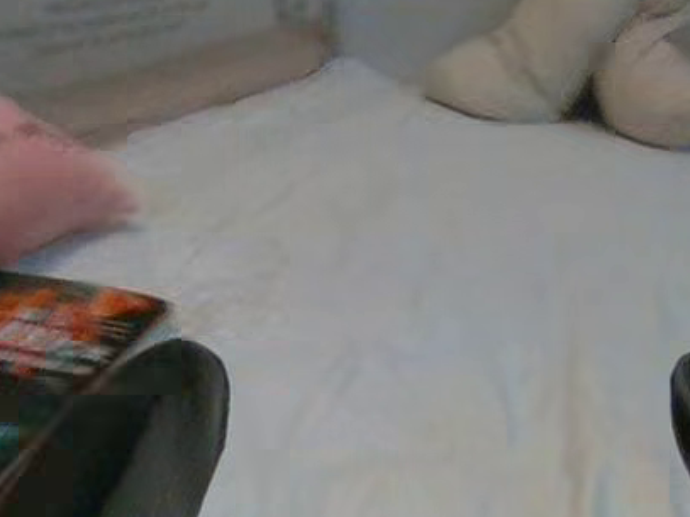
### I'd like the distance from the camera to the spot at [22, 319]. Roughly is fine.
50 cm

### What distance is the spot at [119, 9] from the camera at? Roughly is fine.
92 cm

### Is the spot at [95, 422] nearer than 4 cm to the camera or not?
no

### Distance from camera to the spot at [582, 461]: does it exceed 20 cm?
yes

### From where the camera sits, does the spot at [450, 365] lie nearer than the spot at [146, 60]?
yes

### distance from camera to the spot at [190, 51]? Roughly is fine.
105 cm

